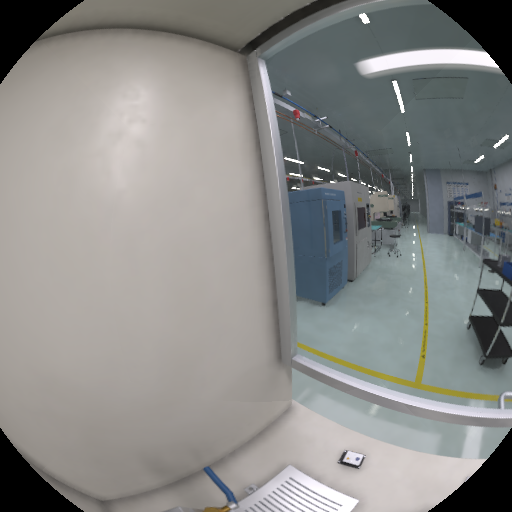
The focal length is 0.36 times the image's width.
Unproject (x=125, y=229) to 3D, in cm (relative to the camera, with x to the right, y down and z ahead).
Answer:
(-14.3, -2.9, 16.7)

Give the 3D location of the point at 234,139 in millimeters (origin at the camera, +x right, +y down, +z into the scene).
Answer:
(-33, -181, 248)

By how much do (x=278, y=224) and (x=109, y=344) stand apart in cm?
29.6

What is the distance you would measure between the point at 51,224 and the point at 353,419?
165.8cm

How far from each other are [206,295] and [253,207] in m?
0.15

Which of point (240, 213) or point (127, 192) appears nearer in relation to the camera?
point (127, 192)

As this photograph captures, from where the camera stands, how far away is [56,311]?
4.36 inches

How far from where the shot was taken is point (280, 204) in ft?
0.92

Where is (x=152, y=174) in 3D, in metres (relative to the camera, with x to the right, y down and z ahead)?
(-0.121, -0.095, 0.179)

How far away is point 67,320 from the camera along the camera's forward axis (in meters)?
0.12

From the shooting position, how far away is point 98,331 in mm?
147

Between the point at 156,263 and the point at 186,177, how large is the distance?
11.2cm

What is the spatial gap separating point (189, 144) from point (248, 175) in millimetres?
105

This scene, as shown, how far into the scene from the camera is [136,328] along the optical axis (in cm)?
18.0

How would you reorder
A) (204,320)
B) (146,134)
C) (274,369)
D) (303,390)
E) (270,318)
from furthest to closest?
1. (303,390)
2. (274,369)
3. (270,318)
4. (204,320)
5. (146,134)

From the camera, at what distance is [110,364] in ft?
0.50

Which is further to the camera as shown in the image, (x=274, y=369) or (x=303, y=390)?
(x=303, y=390)

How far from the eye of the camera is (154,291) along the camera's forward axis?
196 millimetres

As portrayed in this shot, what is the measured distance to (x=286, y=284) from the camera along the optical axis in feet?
1.02

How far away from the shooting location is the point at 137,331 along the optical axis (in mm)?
181

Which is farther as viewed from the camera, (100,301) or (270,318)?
(270,318)

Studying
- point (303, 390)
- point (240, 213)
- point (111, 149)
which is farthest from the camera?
point (303, 390)

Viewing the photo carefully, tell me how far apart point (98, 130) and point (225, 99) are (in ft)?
0.66
